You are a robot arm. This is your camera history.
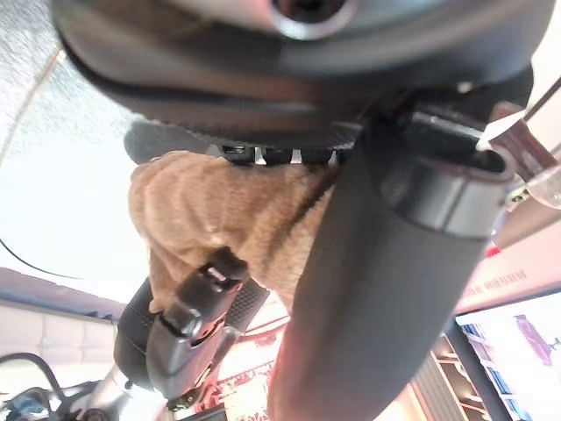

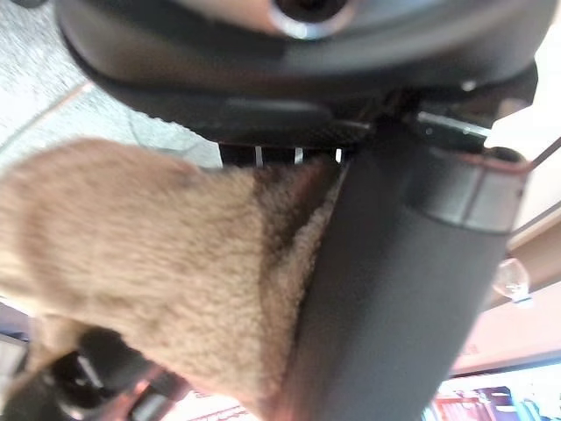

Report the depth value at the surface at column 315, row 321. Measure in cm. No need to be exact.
7
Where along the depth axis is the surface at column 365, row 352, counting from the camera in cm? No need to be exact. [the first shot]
7
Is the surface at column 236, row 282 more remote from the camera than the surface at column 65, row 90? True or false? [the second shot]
false
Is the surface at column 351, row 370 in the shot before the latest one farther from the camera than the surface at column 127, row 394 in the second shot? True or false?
false
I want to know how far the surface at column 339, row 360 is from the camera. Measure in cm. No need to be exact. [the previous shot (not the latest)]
7
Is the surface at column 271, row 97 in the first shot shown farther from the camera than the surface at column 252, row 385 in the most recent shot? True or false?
false
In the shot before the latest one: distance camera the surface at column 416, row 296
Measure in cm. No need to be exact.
6
